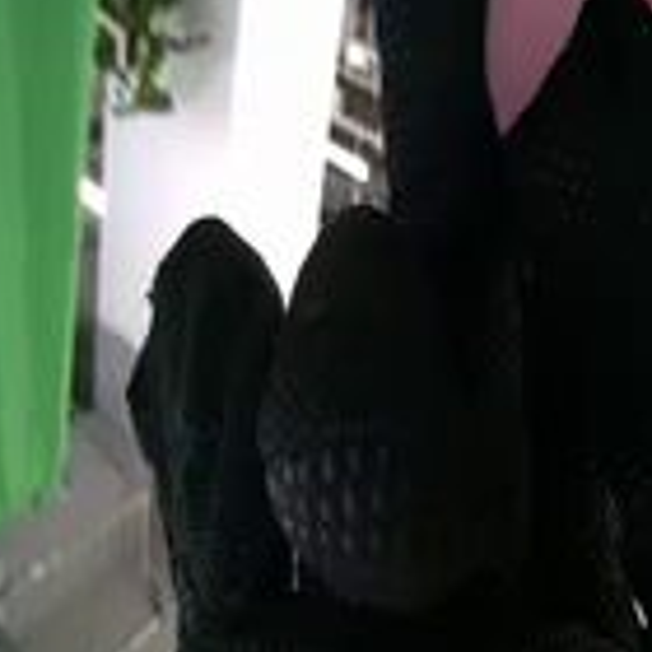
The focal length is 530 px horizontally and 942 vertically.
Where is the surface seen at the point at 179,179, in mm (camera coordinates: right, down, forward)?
(-500, -284, 1870)

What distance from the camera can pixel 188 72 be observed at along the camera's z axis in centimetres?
174.5

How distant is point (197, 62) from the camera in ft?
5.664

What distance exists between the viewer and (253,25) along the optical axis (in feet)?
5.401

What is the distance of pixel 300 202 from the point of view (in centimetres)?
176.2

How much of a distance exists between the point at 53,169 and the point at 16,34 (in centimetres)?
13.3

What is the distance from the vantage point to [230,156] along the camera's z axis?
70.20 inches

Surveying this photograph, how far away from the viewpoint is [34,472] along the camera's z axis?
111.2cm

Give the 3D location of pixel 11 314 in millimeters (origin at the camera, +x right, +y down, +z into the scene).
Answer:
(-569, -12, 1014)

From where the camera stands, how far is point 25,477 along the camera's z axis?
1.102m

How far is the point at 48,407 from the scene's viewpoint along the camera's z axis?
109.0 cm

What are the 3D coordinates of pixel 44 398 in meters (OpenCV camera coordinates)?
(-0.548, 0.080, 1.083)

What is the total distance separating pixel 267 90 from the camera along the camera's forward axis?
5.549 ft
